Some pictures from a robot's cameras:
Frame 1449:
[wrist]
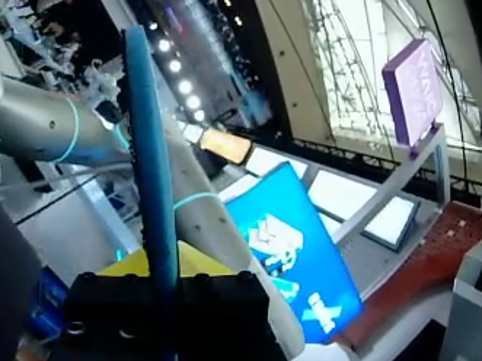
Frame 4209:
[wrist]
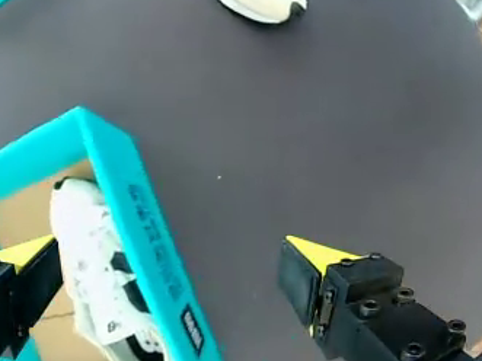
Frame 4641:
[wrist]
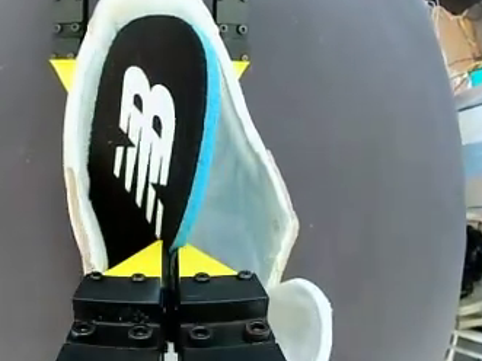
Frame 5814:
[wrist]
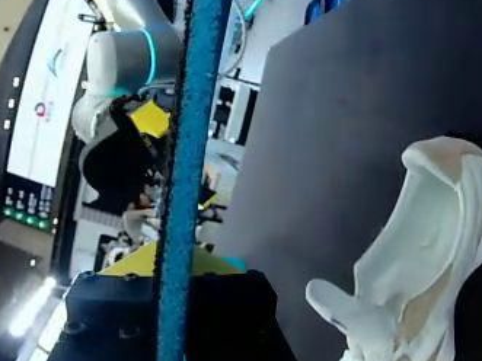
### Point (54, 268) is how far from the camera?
5.79 m

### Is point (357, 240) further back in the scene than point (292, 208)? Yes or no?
no

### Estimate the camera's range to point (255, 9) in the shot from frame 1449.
5.26 m

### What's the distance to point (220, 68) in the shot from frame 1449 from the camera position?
6.10 m

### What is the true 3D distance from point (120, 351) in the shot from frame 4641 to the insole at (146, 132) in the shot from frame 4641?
0.07 m

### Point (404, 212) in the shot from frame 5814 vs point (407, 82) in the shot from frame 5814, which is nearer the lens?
point (404, 212) in the shot from frame 5814

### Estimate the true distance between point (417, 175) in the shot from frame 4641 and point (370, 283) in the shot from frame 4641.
0.12 m

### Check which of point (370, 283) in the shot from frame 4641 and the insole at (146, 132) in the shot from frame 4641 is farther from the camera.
point (370, 283) in the shot from frame 4641

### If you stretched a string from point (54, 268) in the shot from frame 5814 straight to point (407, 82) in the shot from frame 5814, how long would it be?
7.24 m

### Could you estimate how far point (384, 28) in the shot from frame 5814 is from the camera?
0.41 m

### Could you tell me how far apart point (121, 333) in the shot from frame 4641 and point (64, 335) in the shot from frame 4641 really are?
0.17 m

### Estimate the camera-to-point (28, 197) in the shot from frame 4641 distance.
0.18 m

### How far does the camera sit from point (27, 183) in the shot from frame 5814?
5.30 m

